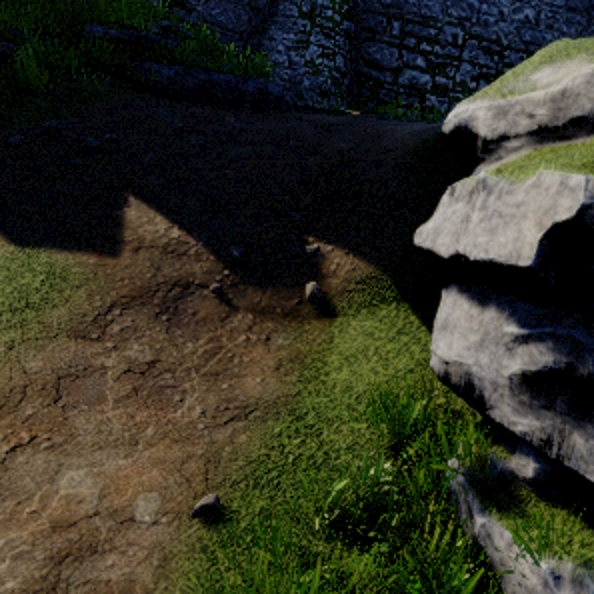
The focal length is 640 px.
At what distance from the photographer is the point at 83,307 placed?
9.02 m

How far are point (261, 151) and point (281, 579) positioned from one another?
8608mm

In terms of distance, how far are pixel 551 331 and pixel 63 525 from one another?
4.67 m

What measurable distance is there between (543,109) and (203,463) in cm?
515

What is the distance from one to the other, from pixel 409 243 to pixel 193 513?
5360 mm

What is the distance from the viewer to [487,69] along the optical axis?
20504 mm

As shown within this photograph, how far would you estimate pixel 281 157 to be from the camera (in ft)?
40.6

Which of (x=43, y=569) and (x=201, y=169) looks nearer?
(x=43, y=569)

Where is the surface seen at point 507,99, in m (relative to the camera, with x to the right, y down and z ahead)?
(2.26, -2.14, 6.45)

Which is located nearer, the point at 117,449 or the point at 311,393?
the point at 117,449

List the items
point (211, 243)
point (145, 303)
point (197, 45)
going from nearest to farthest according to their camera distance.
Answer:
1. point (145, 303)
2. point (211, 243)
3. point (197, 45)

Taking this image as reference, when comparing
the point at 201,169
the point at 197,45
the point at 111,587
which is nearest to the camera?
the point at 111,587

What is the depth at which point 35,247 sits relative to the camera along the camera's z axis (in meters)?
9.77

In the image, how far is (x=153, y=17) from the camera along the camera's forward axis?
1600 cm

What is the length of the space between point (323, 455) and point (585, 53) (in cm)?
528

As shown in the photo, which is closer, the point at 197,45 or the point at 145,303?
the point at 145,303

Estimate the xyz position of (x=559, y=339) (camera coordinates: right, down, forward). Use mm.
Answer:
(2262, 361, 5212)

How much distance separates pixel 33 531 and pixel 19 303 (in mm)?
3414

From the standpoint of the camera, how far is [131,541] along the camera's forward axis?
639cm

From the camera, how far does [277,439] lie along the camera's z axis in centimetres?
777

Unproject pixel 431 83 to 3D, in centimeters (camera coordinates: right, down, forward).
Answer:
(452, -721, 2056)

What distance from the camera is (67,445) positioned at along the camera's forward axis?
720 cm

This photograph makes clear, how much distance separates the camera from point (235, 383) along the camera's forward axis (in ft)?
27.7
